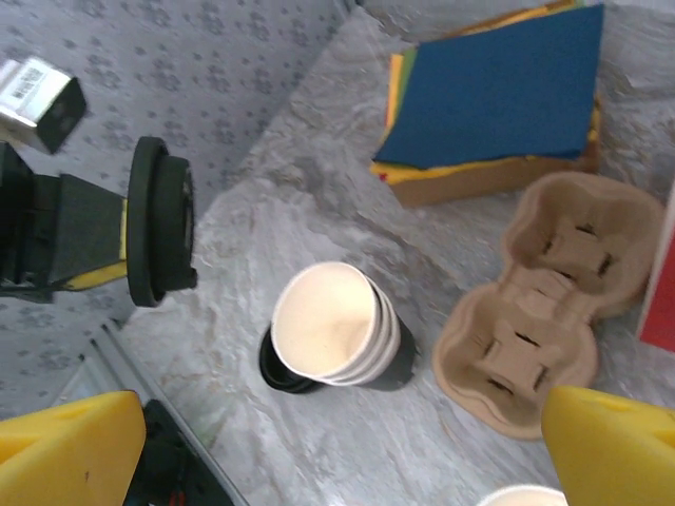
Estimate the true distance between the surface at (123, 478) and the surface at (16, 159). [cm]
18.9
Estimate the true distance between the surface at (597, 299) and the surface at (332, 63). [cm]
58.0
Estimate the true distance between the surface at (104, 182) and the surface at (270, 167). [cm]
24.6
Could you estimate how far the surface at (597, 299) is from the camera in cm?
29.4
